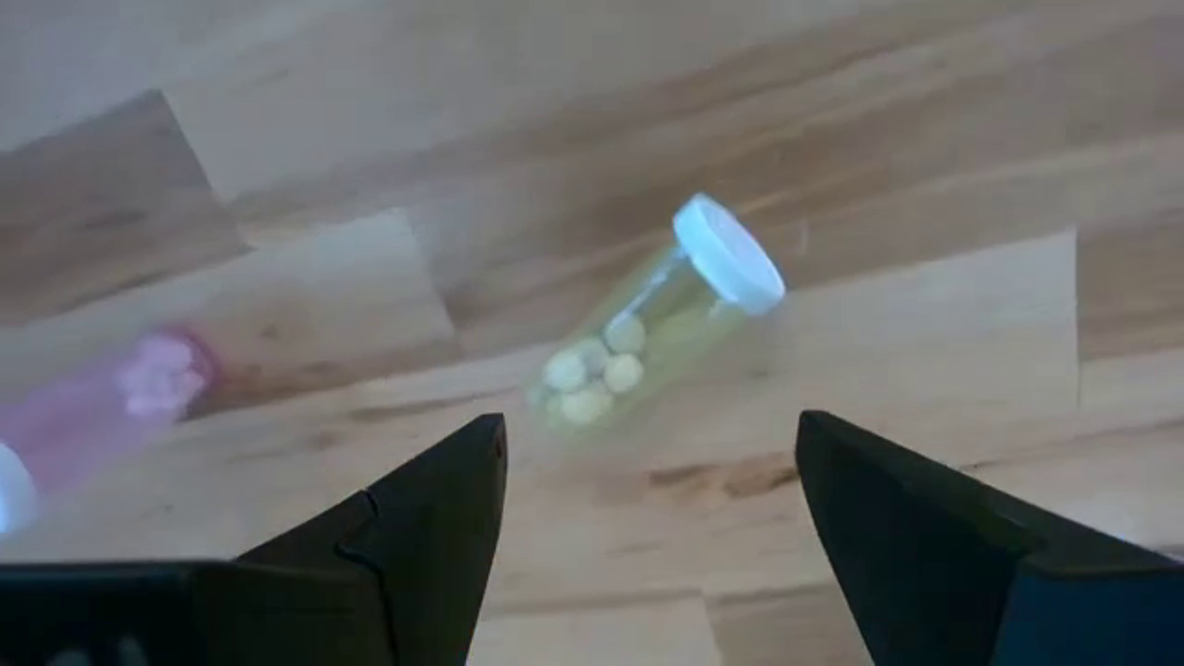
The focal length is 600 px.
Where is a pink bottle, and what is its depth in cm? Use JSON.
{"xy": [93, 417], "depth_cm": 14.6}
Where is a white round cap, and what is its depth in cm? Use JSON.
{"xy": [729, 258], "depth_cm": 11.5}
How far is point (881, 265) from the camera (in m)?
0.135
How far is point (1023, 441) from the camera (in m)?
0.147
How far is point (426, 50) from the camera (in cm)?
13.3
